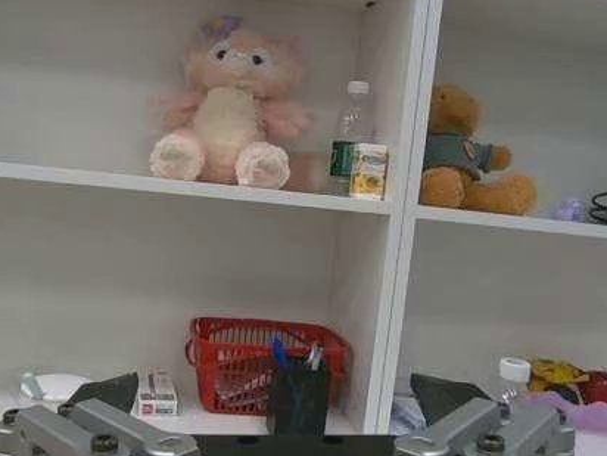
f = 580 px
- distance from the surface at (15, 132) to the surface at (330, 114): 53.5 cm
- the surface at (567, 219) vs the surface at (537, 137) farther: The surface at (537, 137)
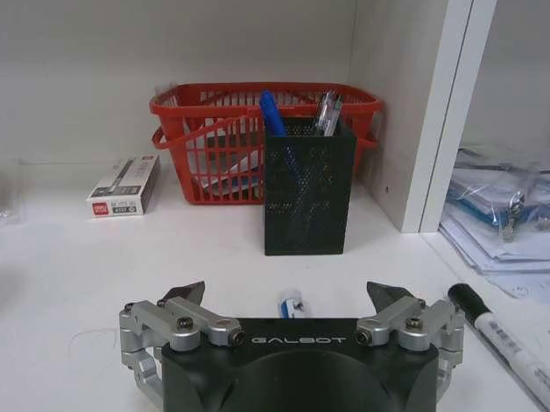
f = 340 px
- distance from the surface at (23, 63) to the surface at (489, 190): 59.2 cm
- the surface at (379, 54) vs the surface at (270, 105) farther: The surface at (379, 54)
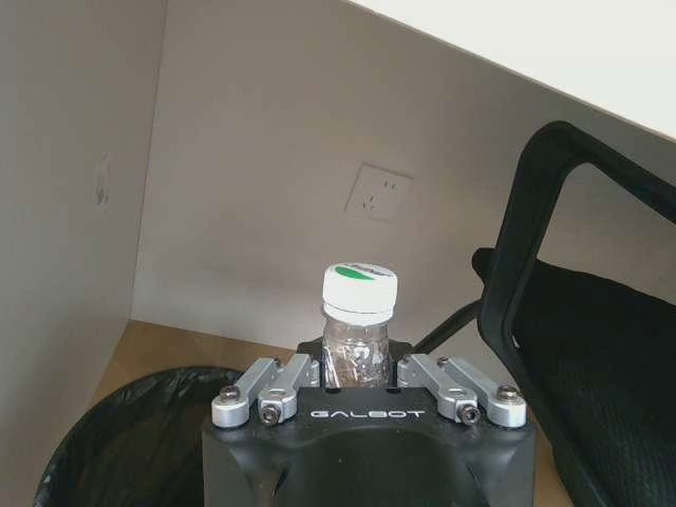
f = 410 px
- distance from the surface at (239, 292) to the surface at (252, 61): 41.2 cm
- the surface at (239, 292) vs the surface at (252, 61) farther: The surface at (239, 292)
